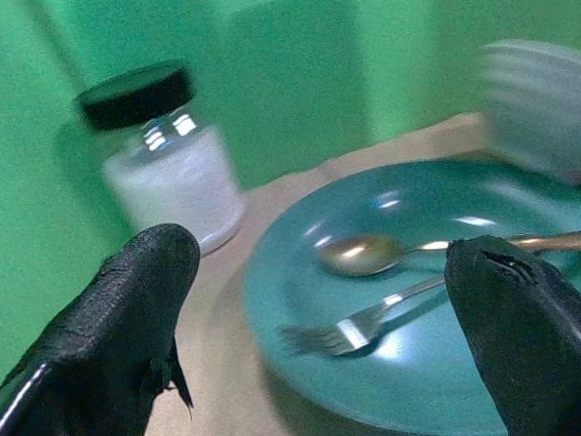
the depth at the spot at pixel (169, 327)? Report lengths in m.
I'd estimate 0.083 m.

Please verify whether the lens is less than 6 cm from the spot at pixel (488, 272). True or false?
False.

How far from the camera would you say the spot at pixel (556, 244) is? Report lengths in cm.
24.2 cm or so.

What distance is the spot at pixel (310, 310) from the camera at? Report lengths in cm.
Roughly 27.1 cm from the viewpoint.

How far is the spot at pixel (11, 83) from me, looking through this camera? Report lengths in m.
0.300 m.

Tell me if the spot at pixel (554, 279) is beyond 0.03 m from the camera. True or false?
True.

